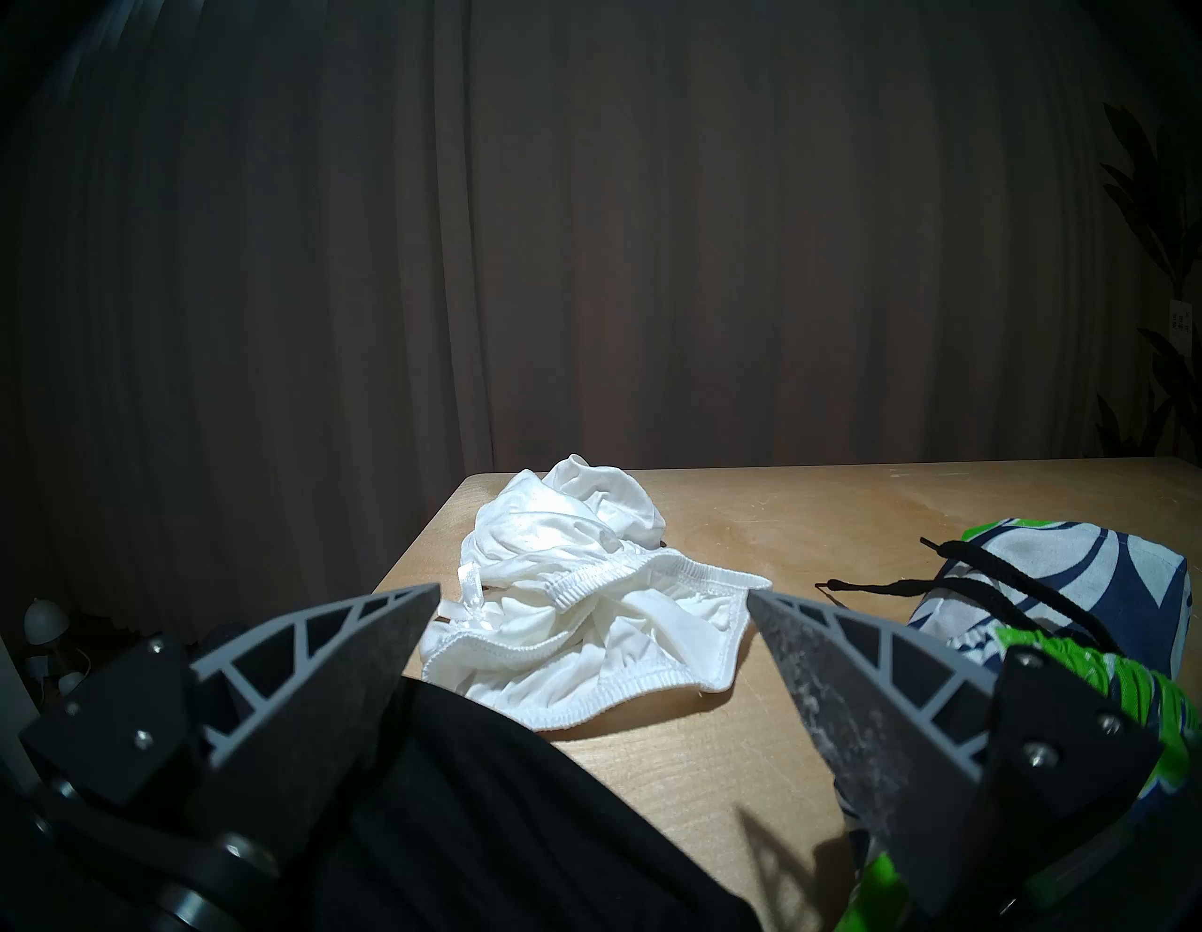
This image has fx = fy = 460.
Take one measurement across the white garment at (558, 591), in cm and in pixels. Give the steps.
Physical size ≈ 17.0 cm
Edge pixels: (461, 547), (734, 670)
Apparent size = √((734 − 461)² + (670 − 547)²) = 299 px
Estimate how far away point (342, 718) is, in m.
0.074
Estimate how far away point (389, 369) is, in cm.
103.4
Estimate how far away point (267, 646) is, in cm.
7.0
